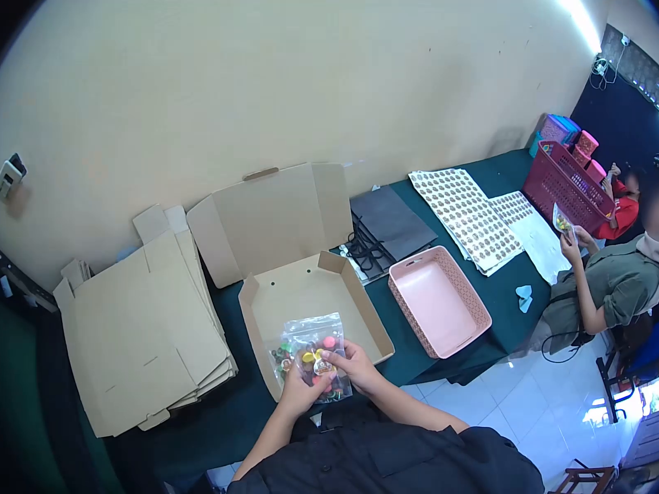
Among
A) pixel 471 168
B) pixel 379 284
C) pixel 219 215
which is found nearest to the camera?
pixel 219 215

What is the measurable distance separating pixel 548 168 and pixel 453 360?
1.076 meters

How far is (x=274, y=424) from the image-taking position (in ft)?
1.145

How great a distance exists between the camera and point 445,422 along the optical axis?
1.071ft

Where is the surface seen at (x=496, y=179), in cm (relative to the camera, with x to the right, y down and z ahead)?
(93.1, -38.7, 115.2)

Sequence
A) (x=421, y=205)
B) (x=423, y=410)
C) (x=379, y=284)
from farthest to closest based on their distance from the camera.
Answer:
1. (x=421, y=205)
2. (x=379, y=284)
3. (x=423, y=410)

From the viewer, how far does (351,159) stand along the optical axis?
0.837 m

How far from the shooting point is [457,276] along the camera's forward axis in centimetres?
75.8

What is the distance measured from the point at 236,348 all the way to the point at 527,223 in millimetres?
1333

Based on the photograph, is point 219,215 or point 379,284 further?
point 379,284

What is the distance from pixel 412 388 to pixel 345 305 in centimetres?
93.8

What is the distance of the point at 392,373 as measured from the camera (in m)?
0.625

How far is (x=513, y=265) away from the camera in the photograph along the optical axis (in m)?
0.808

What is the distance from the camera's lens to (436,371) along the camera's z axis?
67.9cm

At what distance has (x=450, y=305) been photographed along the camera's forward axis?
76.1cm

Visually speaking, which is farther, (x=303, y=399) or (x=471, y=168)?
(x=471, y=168)

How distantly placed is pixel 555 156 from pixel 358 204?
1.360 metres

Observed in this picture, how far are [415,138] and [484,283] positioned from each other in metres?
0.638

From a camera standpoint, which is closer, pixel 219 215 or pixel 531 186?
pixel 219 215

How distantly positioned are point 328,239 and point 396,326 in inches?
14.13

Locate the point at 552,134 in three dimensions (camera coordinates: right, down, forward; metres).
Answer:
(1.577, -0.821, 1.129)

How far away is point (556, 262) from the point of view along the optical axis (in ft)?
2.704

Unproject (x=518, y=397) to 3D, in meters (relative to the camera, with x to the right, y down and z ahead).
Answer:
(1.403, 1.139, 1.234)
